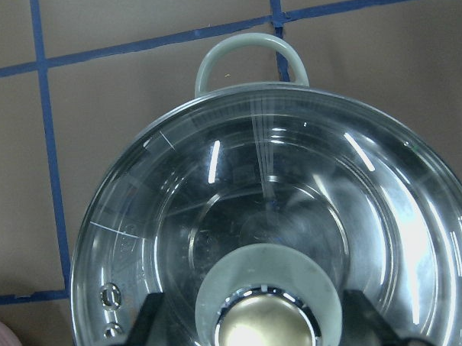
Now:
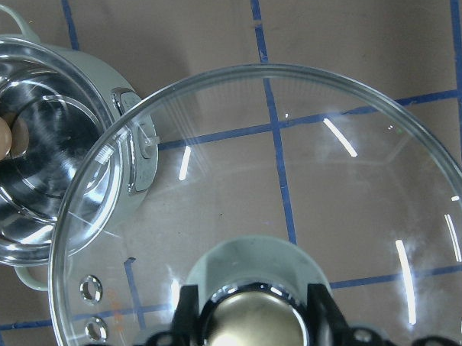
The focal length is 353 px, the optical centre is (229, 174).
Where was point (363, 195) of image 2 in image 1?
out of view
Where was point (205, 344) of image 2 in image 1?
moved
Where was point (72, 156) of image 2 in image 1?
hidden
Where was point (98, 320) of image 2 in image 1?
moved
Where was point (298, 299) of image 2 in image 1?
moved
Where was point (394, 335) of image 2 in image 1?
out of view
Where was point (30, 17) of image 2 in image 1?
[229, 68]
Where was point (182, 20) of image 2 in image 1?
[451, 78]
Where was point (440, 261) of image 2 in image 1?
out of view
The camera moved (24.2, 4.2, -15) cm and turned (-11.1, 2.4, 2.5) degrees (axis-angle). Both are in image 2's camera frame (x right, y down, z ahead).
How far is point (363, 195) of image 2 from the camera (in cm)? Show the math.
In image 1: out of view, so can't triangulate
Estimated depth: about 47.6 cm
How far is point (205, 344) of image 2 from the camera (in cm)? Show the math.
In image 1: it moved, so can't triangulate
Estimated depth: about 13.6 cm
